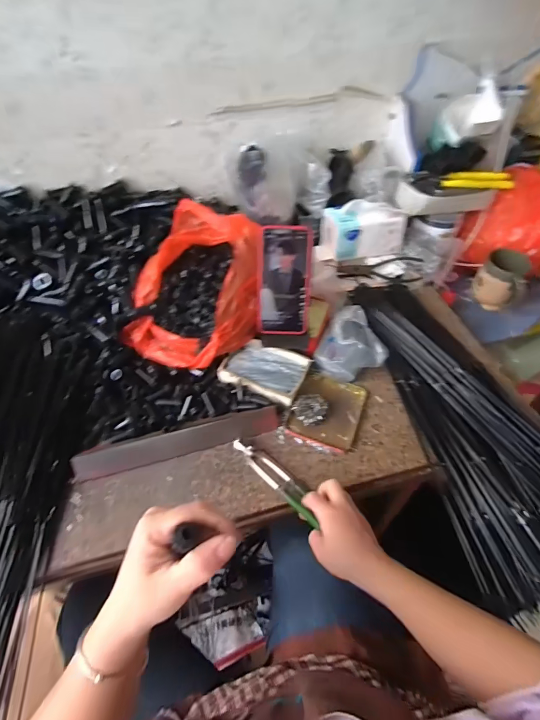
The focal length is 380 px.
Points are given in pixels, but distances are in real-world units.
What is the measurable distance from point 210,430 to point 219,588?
75.1cm

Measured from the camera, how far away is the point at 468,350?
2.207ft

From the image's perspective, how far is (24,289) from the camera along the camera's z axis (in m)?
0.671

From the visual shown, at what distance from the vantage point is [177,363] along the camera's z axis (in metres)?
0.590

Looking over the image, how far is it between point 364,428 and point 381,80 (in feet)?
2.307

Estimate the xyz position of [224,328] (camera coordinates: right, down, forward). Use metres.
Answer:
(-0.070, -0.049, 0.589)

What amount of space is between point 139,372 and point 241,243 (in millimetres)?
258

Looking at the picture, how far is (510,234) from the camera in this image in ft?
2.589

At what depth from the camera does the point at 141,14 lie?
60.1 cm

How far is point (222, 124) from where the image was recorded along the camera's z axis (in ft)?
2.514

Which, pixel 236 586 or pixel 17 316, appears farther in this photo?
pixel 236 586

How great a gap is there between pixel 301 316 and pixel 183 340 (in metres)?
0.192

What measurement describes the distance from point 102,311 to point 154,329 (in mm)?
95

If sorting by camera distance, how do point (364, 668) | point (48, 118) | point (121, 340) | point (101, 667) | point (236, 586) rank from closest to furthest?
1. point (101, 667)
2. point (364, 668)
3. point (121, 340)
4. point (48, 118)
5. point (236, 586)

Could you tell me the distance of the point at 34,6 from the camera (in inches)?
22.24

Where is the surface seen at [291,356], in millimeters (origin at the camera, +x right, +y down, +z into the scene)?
(36, -5, 621)

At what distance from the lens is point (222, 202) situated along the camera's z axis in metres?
0.850

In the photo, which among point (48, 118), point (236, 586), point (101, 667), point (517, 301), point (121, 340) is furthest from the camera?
point (236, 586)

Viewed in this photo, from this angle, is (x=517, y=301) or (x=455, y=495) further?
(x=517, y=301)

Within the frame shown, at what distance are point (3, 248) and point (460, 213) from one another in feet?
2.952

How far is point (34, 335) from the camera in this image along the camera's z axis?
59.9 cm

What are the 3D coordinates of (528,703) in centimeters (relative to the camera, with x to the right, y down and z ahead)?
(18.6, 24.7, 27.4)

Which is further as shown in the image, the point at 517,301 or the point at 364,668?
the point at 517,301
